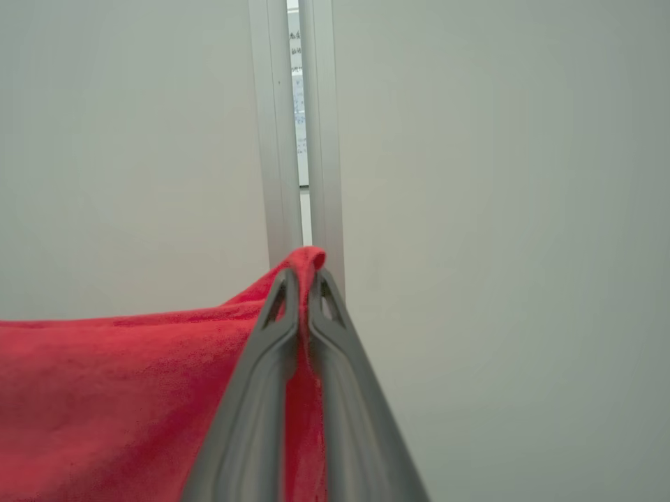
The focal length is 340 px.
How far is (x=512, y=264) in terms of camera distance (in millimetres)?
366

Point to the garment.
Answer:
[55,390]

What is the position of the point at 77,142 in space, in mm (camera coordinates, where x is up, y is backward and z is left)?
(120, -344, 281)

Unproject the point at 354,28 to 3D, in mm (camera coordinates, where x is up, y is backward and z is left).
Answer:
(215, -335, -19)

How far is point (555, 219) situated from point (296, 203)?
25.3 cm

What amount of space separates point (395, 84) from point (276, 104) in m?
0.118

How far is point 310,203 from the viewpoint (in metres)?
0.362

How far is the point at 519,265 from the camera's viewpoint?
366 millimetres

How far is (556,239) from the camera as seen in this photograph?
36.2cm

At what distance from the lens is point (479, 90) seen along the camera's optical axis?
13.52 inches

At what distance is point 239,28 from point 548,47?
293 millimetres

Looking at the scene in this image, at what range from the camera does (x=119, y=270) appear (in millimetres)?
366

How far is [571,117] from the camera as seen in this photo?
34.7cm

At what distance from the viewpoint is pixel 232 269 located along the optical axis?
369 millimetres

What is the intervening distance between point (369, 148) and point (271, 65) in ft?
0.426
